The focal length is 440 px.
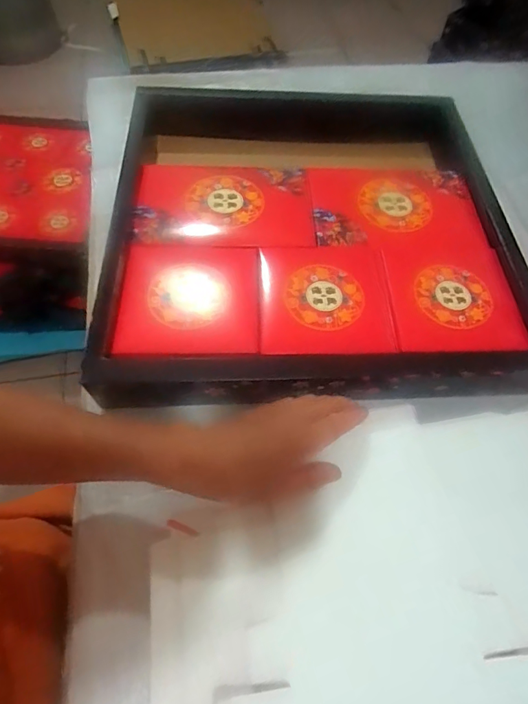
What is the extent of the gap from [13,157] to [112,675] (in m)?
1.18

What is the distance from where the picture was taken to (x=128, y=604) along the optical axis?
0.34 meters

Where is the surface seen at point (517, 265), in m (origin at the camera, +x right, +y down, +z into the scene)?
(0.297, -0.101, 0.500)

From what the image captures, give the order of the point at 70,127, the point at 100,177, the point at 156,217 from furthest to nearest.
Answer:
the point at 70,127
the point at 100,177
the point at 156,217

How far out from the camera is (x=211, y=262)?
477mm

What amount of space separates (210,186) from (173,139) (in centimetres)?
16.4

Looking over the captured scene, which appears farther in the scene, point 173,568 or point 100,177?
point 100,177

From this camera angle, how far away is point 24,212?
103.9cm

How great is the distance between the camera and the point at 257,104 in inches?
23.80

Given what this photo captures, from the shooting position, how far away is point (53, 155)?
1120 mm

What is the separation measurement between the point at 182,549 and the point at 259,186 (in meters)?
0.39

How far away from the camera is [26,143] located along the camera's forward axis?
1129 millimetres

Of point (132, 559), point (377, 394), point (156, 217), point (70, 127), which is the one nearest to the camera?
point (132, 559)

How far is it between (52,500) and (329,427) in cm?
31.2

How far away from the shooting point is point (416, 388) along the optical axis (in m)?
0.41

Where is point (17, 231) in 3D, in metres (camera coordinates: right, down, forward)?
(-0.542, -0.266, 0.988)

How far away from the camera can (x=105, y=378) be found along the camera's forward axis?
0.37 meters

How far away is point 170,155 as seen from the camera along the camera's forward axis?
0.62 metres

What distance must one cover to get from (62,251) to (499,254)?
825 mm

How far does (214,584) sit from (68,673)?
0.12 metres

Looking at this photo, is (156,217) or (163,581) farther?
(156,217)

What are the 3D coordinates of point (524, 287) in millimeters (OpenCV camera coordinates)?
(298, -74, 491)

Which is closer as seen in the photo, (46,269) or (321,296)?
(321,296)
